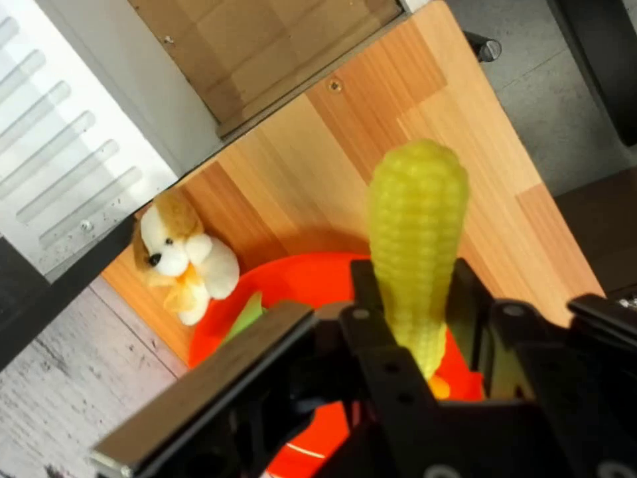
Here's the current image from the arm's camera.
> What's the depth of the plush dog seen at 173,256 in this frame in metres?
0.255 m
> So how far away from us is point 295,238 in this picture in metres?
0.278 m
> how far away is point 616,280 from the camera in this shot
Answer in metres.
0.525 m
